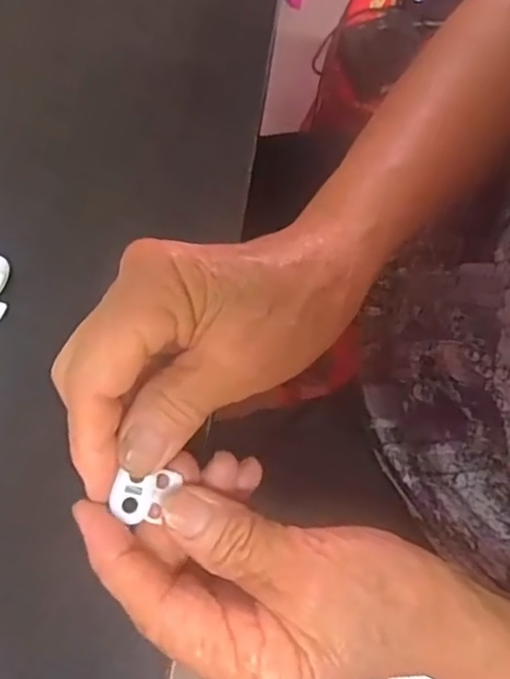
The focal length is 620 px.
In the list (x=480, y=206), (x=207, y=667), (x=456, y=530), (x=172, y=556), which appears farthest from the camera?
(x=456, y=530)

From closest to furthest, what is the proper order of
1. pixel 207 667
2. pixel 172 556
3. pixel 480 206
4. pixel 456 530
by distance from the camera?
pixel 207 667 → pixel 172 556 → pixel 480 206 → pixel 456 530

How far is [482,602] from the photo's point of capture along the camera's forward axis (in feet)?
0.768

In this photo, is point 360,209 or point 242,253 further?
point 360,209

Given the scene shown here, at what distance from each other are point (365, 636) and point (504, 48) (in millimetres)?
244

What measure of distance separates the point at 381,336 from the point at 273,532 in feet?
0.642

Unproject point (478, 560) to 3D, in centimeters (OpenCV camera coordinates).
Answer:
(12.6, 12.3, 36.4)

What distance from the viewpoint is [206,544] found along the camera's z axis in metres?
0.217

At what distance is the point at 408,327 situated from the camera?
36.4cm

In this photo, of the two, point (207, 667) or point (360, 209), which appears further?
point (360, 209)

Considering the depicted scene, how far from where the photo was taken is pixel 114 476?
0.707 feet

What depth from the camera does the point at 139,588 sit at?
19.8 centimetres

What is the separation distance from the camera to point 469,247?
1.069 feet

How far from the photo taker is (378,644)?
0.202m

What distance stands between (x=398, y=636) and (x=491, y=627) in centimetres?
4.7

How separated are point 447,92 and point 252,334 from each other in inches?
5.96

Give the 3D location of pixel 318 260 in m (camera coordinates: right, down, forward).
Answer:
(0.021, -0.028, 0.209)

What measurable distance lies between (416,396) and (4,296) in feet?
0.742

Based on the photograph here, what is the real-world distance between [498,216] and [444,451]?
0.128m

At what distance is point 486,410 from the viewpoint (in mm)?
306

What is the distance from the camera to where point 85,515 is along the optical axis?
0.212m

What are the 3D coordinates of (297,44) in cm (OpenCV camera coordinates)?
(8.5, -59.6, 120.2)
